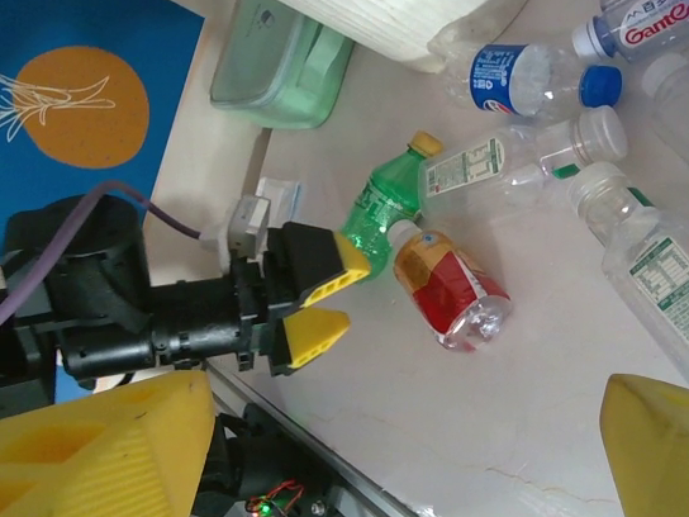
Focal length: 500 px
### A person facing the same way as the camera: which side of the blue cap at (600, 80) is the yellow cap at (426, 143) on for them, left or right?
left

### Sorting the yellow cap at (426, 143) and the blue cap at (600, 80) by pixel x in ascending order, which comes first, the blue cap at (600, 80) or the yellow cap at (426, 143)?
the yellow cap

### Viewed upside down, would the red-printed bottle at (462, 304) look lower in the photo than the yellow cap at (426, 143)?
no

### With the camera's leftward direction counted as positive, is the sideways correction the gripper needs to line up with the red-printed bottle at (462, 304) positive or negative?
negative

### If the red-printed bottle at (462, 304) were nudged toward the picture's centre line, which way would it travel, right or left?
left

